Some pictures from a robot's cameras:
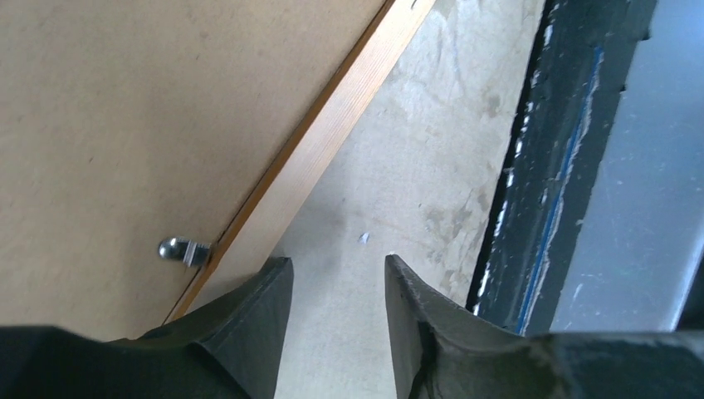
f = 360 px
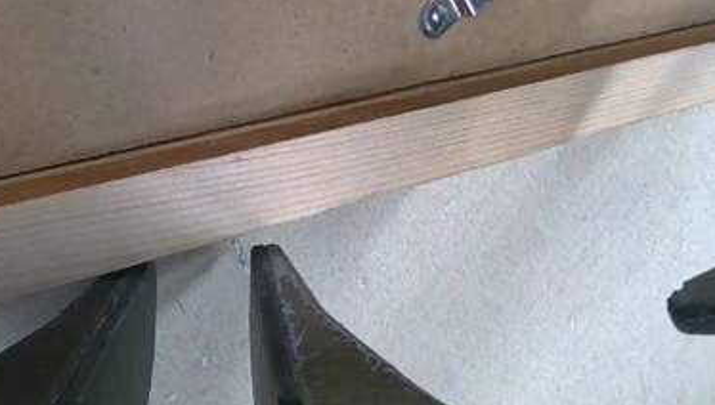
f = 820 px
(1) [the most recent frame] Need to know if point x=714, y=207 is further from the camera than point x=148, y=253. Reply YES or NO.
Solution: YES
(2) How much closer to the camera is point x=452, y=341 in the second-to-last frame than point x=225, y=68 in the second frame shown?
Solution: 69 mm
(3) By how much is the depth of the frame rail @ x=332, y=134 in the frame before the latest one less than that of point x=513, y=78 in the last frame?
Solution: 22 mm
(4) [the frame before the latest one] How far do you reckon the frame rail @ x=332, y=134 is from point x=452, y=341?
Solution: 100 mm
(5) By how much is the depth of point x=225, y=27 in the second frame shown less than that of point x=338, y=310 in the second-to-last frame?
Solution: 46 mm
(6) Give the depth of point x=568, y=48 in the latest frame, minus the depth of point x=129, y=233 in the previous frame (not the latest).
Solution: 66 mm
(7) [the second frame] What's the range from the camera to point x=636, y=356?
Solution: 256 mm
